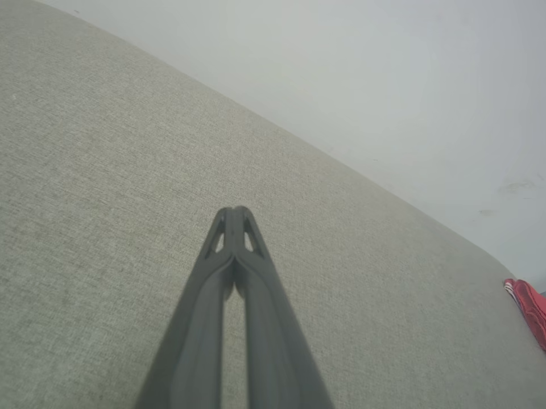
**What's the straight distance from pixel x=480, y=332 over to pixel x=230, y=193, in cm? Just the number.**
34.7

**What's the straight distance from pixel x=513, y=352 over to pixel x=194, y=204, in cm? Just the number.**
44.9

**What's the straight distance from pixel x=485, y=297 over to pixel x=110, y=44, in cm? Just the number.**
64.9

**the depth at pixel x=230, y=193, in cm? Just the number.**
26.5

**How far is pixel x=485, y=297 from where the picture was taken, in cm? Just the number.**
43.5

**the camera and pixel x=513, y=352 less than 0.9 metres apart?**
yes

